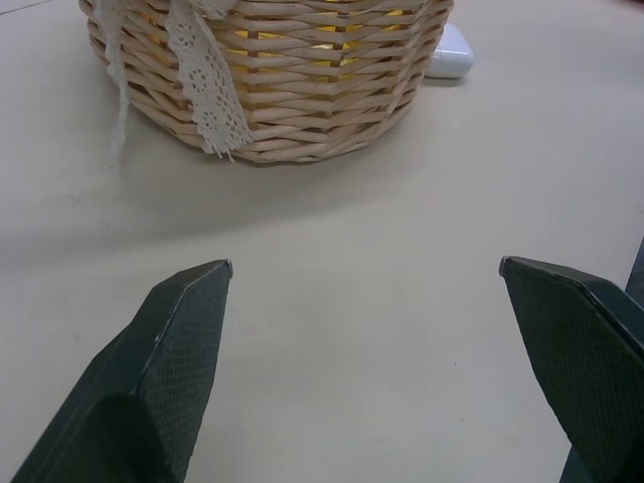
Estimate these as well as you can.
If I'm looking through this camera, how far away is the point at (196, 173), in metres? The depth is 0.198 m.
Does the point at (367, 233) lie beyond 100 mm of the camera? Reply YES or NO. YES
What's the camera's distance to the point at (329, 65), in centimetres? Its depth is about 17.7 cm.
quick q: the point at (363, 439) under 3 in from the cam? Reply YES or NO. NO
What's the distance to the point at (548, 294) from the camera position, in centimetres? Roughly 8.2 cm from the viewpoint.
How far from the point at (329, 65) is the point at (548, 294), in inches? Close to 5.4 in.
